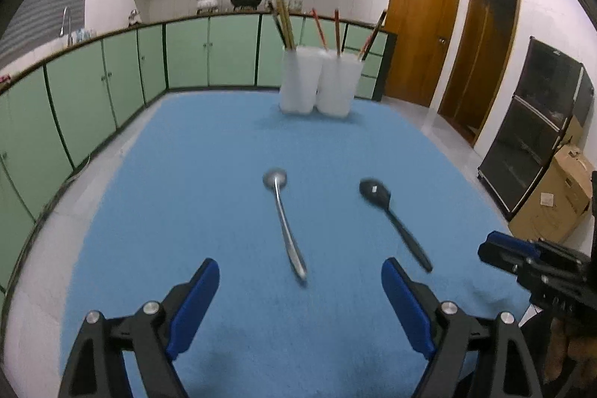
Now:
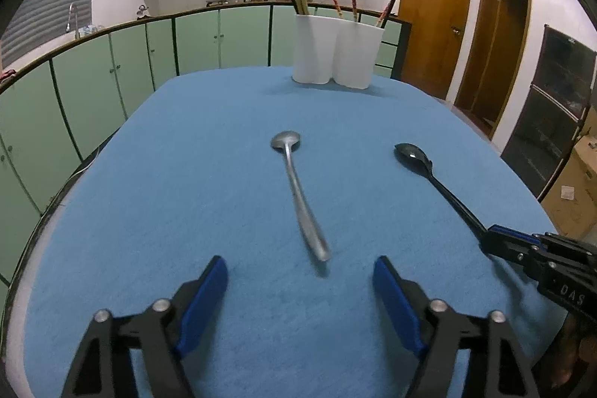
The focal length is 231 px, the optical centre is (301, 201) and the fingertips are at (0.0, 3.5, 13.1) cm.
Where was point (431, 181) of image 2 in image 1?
[386, 214]
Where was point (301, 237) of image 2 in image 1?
[288, 261]
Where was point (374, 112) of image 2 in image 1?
[351, 144]
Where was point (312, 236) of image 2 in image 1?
[296, 260]
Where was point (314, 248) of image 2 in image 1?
[297, 268]
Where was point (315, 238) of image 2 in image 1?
[298, 261]
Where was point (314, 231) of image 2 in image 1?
[297, 256]
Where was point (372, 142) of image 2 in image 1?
[346, 176]
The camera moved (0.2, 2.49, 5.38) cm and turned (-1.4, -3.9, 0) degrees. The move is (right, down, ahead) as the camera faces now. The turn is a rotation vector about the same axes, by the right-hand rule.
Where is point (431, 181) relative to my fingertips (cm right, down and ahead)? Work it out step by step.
Same point in image 1: (386, 214)
Lens distortion: too large to triangulate
Depth by eye ~ 19.4 cm
Right of the camera ~ 12.4 cm
Down from the camera ~ -1.9 cm
From the fingertips = (right, down, depth) - fingertips = (12.4, -1.9, 19.4) - (0.0, 3.5, 13.1) = (12.4, -5.4, 6.3) cm
Would closing now pinch that exact spot? no
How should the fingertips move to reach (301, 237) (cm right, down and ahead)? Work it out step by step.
Same point in image 1: (288, 261)
Lens distortion: too large to triangulate
Depth by eye ~ 14.4 cm
Right of the camera = (x - centre x) * depth / focal length = (301 - 301) * 14.4 / 231 = 0.0 cm
Down from the camera = (y - centre y) * depth / focal length = (237 - 201) * 14.4 / 231 = 2.2 cm
From the fingertips = (right, down, depth) - fingertips = (0.0, 2.2, 14.4) - (0.0, 3.5, 13.1) = (0.0, -1.3, 1.3) cm
Would closing now pinch that exact spot? no
